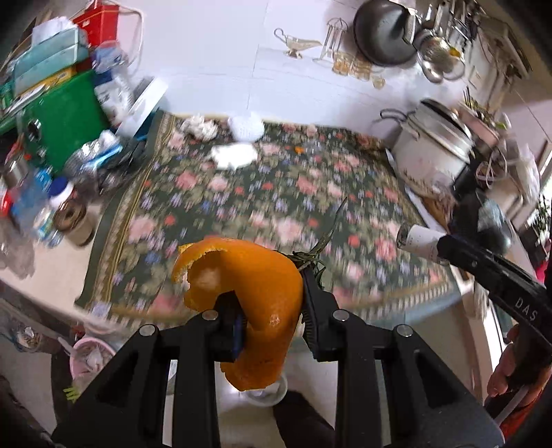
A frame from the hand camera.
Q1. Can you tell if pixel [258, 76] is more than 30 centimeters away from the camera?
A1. yes

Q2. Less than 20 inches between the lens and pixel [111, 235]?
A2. yes

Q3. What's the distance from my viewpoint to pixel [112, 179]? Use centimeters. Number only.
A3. 28.8

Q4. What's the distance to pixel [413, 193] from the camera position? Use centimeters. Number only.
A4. 53.9

